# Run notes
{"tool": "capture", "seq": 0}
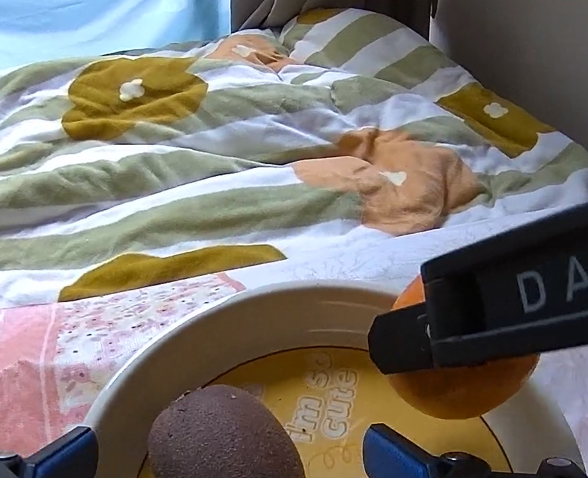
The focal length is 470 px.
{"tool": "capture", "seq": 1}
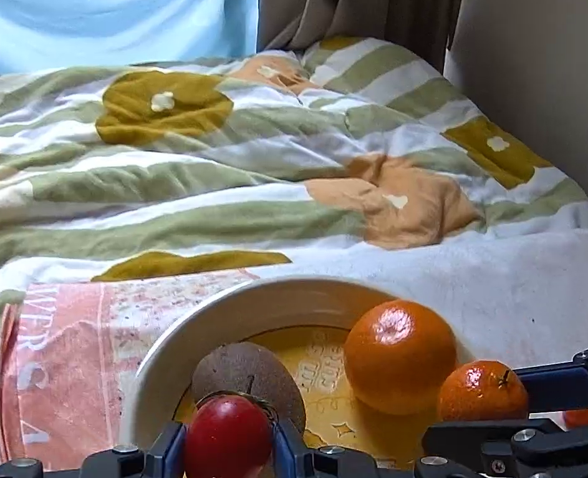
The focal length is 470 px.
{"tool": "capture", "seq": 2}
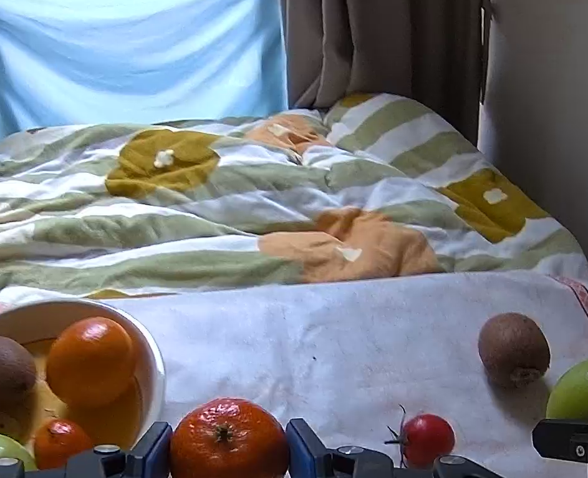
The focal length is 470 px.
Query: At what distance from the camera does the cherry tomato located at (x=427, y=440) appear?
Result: The range from the camera to the cherry tomato located at (x=427, y=440) is 24.0cm.
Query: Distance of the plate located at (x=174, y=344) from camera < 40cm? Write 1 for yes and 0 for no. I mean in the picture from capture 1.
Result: 1
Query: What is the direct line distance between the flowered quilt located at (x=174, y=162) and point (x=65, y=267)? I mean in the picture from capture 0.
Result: The distance of the flowered quilt located at (x=174, y=162) from point (x=65, y=267) is about 22.3cm.
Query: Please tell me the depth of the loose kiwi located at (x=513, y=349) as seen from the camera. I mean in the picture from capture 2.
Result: The depth of the loose kiwi located at (x=513, y=349) is 28.6cm.
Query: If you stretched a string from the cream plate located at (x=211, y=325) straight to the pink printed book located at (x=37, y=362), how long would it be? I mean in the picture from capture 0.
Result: The distance separating the cream plate located at (x=211, y=325) and the pink printed book located at (x=37, y=362) is roughly 9.8cm.
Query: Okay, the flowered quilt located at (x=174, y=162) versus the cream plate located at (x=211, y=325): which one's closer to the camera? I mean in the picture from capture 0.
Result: Checking the flowered quilt located at (x=174, y=162) against the cream plate located at (x=211, y=325), the one with less depth is the cream plate.
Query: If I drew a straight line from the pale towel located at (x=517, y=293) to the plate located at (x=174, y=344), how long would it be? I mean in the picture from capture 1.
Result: The straight-line distance between the pale towel located at (x=517, y=293) and the plate located at (x=174, y=344) is 26.9cm.
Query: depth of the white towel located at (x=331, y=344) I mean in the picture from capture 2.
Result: The photo places the white towel located at (x=331, y=344) at a depth of 33.5cm.
